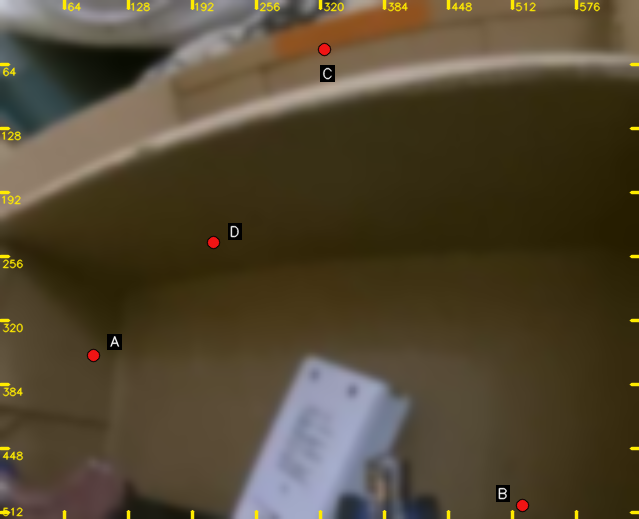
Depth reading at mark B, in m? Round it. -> 0.16
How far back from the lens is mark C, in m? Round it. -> 0.31
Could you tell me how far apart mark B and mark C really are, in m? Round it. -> 0.28
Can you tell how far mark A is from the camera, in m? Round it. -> 0.28
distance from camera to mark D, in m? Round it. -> 0.23
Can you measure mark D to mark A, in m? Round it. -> 0.11
